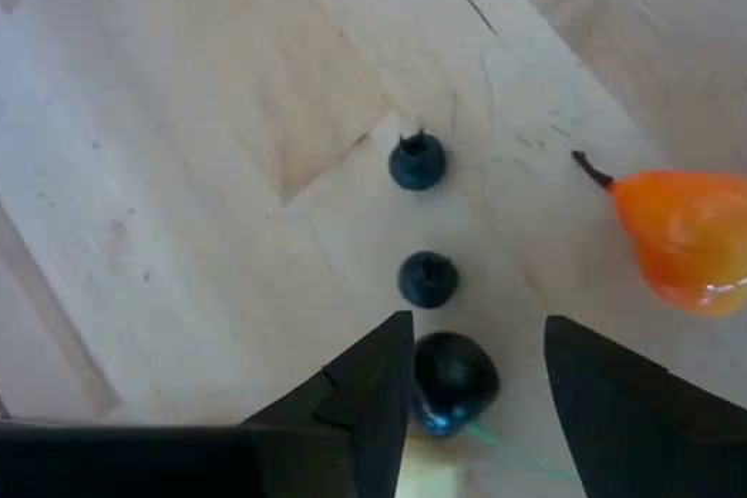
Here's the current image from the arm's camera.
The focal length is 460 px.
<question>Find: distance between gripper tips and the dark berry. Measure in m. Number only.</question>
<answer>0.014</answer>
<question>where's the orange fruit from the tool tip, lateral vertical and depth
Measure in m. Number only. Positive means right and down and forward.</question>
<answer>(0.041, -0.027, -0.011)</answer>
